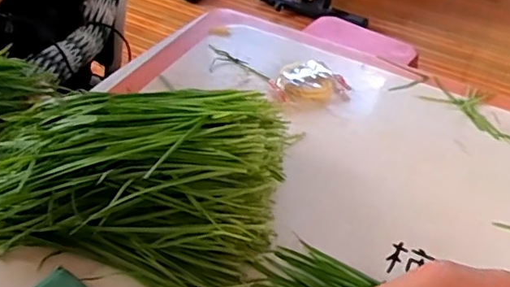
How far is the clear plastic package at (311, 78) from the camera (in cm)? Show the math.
Endpoints: (269, 83), (350, 86)
Actual size ≈ 11.3 cm
Size in the image = sqrt((350 - 269)^2 + (86 - 83)^2) = 81 px
Focal length ≈ 550 px
Depth = focal length * actual size / size in the image = 550 * 11.3 / 81 = 76.7 cm
